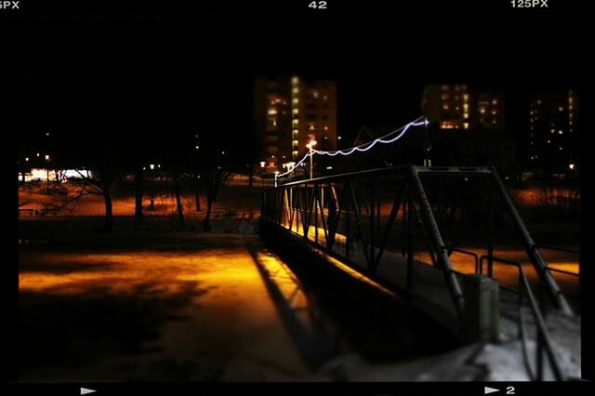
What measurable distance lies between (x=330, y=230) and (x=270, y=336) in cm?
575

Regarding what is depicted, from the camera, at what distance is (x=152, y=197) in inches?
2053

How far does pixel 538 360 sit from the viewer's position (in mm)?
5551

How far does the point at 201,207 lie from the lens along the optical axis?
60.4 meters

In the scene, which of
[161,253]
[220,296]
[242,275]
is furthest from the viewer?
[161,253]

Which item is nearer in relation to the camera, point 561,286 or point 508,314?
point 508,314

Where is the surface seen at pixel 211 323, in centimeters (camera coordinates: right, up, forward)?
(-150, -219, 948)

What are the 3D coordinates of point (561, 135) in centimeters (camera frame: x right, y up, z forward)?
(2668, 633, 5472)

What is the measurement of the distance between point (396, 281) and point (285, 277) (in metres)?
5.89

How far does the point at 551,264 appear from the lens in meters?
17.7

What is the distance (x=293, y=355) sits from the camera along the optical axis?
761 centimetres

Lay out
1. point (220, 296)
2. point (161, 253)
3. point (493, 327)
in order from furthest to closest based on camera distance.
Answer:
point (161, 253) > point (220, 296) > point (493, 327)

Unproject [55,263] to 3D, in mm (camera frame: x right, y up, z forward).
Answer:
(-8189, -2216, 18344)

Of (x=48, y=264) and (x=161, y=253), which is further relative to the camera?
(x=161, y=253)

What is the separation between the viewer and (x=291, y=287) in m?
13.3

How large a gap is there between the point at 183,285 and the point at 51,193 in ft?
170

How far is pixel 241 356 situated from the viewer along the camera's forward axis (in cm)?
750

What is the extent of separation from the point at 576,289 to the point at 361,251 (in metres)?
5.41

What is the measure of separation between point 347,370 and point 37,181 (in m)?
61.1

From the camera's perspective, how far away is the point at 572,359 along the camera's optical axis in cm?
576

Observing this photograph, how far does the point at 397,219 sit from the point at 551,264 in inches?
1003

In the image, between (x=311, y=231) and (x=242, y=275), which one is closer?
(x=242, y=275)

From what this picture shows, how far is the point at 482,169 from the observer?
960 centimetres
